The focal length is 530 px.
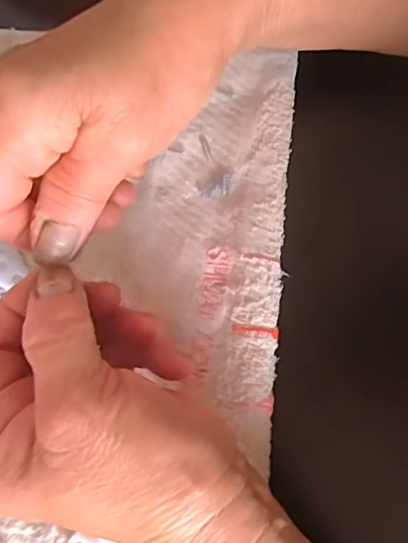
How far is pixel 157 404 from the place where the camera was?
198 mm

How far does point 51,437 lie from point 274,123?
191mm

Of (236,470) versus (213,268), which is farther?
(213,268)

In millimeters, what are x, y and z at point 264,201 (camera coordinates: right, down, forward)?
(34, -38, 278)

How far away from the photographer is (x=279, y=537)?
20.3 centimetres

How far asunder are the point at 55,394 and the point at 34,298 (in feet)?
0.143

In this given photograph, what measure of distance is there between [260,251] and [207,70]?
105 mm

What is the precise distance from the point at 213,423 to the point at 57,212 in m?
0.102

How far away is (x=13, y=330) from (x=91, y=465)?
6.6cm

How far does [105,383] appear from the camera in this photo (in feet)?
0.623

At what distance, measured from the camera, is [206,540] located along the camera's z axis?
187 millimetres

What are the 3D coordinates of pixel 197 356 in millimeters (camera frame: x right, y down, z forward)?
(-1, 42, 276)

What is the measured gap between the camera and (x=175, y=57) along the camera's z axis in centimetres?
18.1

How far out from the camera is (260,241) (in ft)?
0.895

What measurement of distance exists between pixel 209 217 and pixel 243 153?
4.0cm

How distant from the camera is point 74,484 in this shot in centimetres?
18.3

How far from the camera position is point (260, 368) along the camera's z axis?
0.863 feet

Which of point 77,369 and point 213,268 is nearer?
point 77,369

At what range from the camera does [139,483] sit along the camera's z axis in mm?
183

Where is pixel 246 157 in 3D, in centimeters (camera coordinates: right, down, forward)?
(2.4, -6.4, 28.6)
